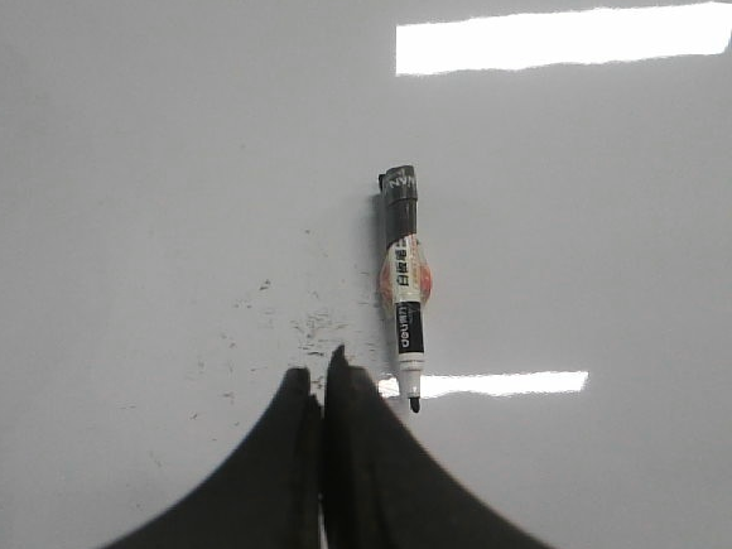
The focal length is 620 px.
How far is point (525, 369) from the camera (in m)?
0.351
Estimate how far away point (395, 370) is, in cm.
35.2
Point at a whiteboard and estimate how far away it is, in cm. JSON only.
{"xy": [115, 186], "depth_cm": 38.0}
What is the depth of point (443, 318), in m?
0.359
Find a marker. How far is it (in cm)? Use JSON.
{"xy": [403, 290], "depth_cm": 33.7}
